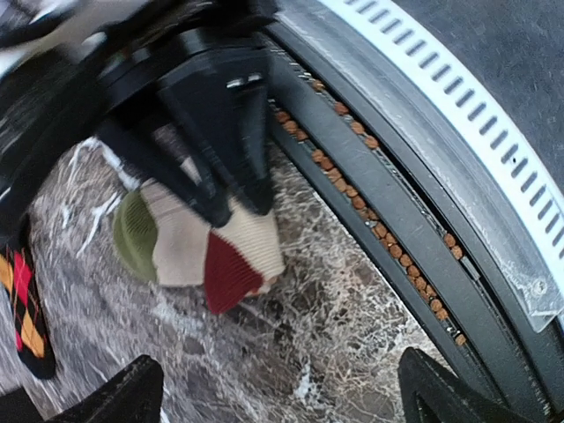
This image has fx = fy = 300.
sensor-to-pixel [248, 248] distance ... 14.7 cm
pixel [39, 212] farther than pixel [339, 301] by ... 6.1 cm
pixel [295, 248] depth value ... 17.5 cm
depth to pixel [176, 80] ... 9.3 cm
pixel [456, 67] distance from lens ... 15.0 cm
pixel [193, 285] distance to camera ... 19.0 cm
